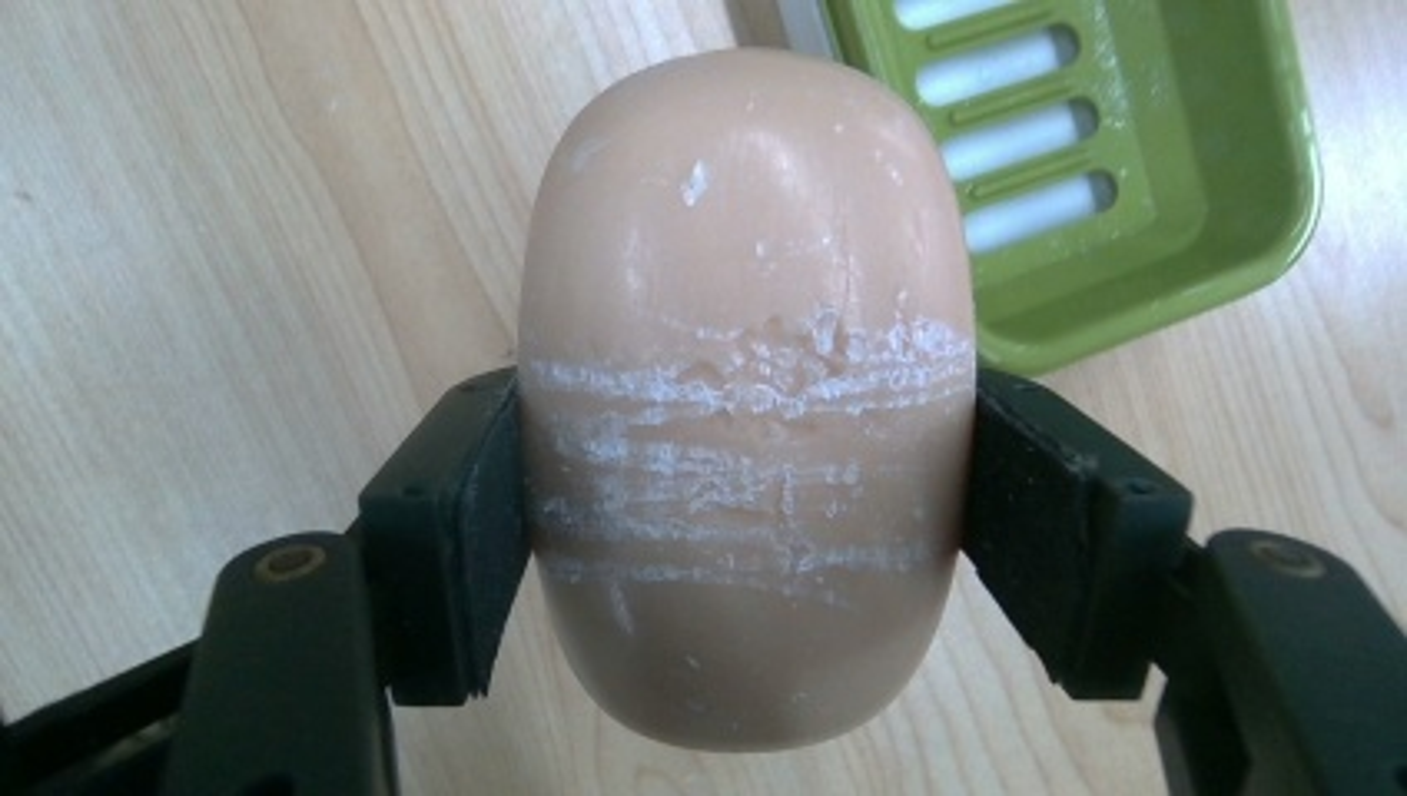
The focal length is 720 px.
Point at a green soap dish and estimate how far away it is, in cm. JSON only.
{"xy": [1116, 107], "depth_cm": 16.9}
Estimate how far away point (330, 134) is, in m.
0.150
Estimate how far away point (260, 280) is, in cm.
14.9
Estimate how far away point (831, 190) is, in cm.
7.3
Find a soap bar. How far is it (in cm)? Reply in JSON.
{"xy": [748, 363], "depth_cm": 7.3}
